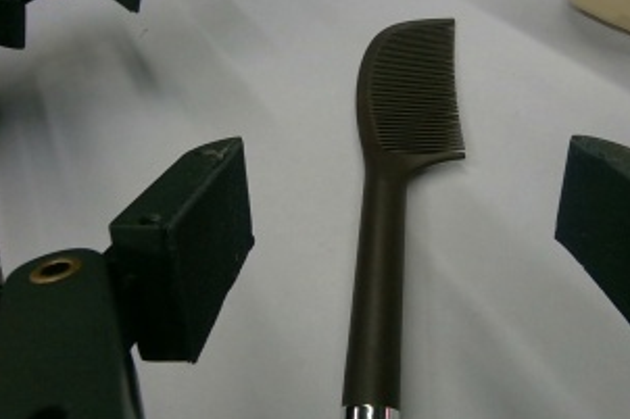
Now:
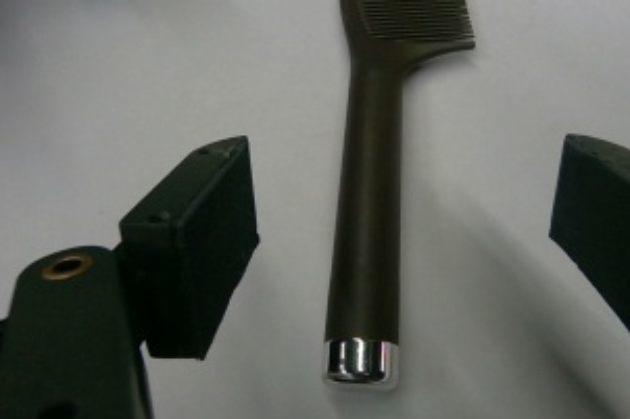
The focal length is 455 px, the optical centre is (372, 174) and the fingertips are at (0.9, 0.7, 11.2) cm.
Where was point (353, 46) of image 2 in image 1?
[366, 155]
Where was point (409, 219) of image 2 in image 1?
[411, 304]
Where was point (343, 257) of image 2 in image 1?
[356, 338]
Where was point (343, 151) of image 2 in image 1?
[357, 246]
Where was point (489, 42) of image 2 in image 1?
[478, 151]
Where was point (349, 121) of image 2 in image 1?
[362, 221]
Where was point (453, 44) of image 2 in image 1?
[448, 154]
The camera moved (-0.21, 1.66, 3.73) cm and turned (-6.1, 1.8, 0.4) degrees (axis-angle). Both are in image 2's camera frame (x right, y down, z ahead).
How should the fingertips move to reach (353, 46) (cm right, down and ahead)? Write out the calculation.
Same point in image 1: (366, 155)
Lens distortion: small
Without the rotation = (366, 155) rotated by (6.1, -1.8, -0.4) degrees = (351, 106)
Shift in y = 106 - 46 = 60 px
Pixels from centre = 106 - 174 = -68 px
Depth = (focal length · move down - pixels from centre · move ahead) / shift = (455 · 1.66 - (-68) · 3.73) / 60 = (755.3 - (-253.64)) / 60 = 1008.94 / 60 = 16.8 cm
Right of the camera = (x - centre x) · depth / focal length = (353 - 372) · 16.8 / 455 = -0.7 cm
Down from the camera = (y - centre y) · depth / focal length = (46 - 174) · 16.8 / 455 = -4.7 cm
Offset = (right, down, depth) - fingertips = (-0.7, -4.7, 16.8) - (0.9, 0.7, 11.2) = (-1.6, -5.4, 5.6) cm
Between the fingers? no
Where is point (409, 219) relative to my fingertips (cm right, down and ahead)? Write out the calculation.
Same point in image 1: (411, 304)
Lens distortion: small
Without the rotation = (411, 304) rotated by (6.1, -1.8, -0.4) degrees = (397, 253)
Shift in y = 253 - 219 = 34 px
Pixels from centre = 253 - 174 = 79 px
Depth = (focal length · move down - pixels from centre · move ahead) / shift = (455 · 1.66 - 79 · 3.73) / 34 = (755.3 - 294.67) / 34 = 460.63 / 34 = 13.5 cm
Right of the camera = (x - centre x) · depth / focal length = (409 - 372) · 13.5 / 455 = 1.1 cm
Down from the camera = (y - centre y) · depth / focal length = (219 - 174) · 13.5 / 455 = 1.3 cm
Offset = (right, down, depth) - fingertips = (1.1, 1.3, 13.5) - (0.9, 0.7, 11.2) = (0.2, 0.6, 2.3) cm
Between the fingers? no
